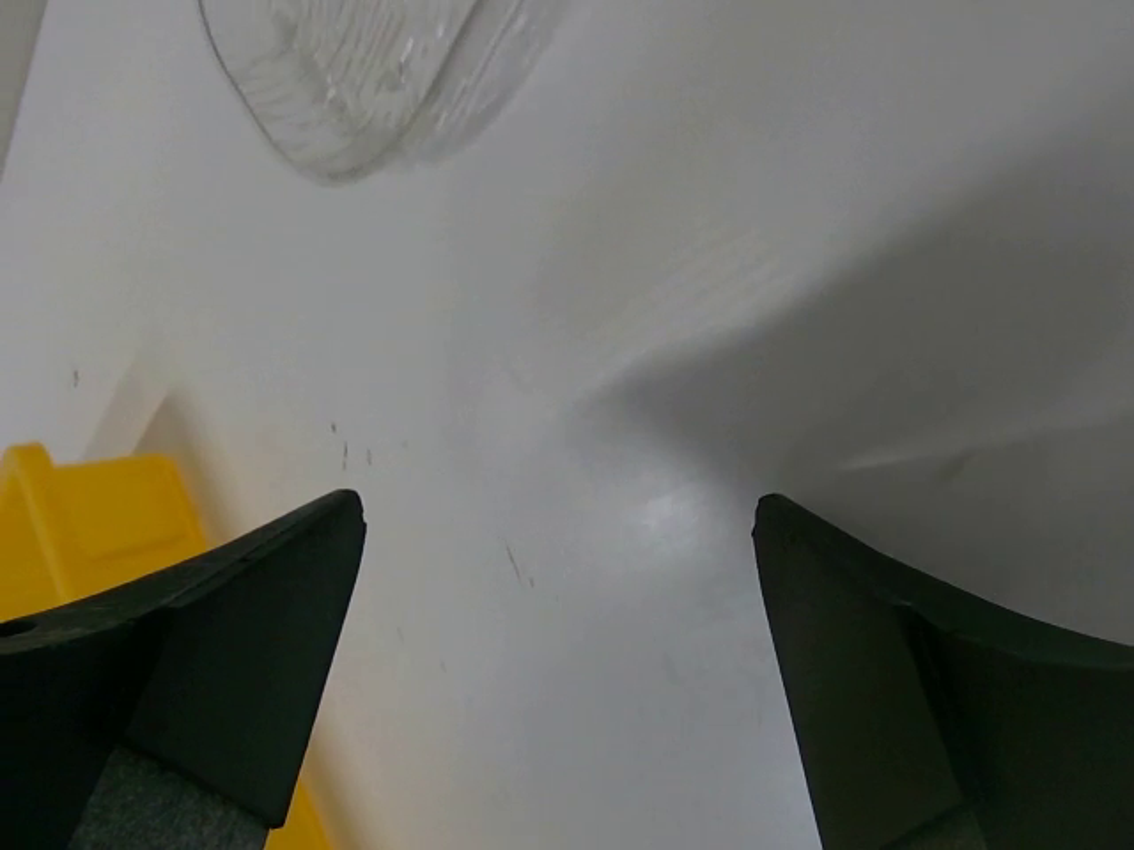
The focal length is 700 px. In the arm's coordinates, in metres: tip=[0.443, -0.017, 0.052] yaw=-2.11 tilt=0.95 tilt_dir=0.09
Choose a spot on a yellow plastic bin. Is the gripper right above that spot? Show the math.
Yellow plastic bin: at (89, 530)
Where the gripper would land: (640, 481)
Gap right in the picture ≈ -0.250 m
Gap up in the picture ≈ -0.051 m
Picture right, in the arm's axes = (cos(yaw), sin(yaw)) = (cos(-2.11), sin(-2.11)) = (-0.513, -0.858)
Picture up, in the arm's axes = (-sin(yaw), cos(yaw)) = (0.858, -0.513)
Move = gap right · picture right + gap up · picture up = -0.250 · (-0.513, -0.858) + (-0.051) · (0.858, -0.513) = (0.084, 0.241) m
Target = tip + move = (0.443, -0.017) + (0.084, 0.241) = (0.527, 0.224) m
Length of the move = √(0.084² + 0.241²) = 0.255 m
Lined up (within 0.02 m)? 0.255 ≥ 0.02, so no
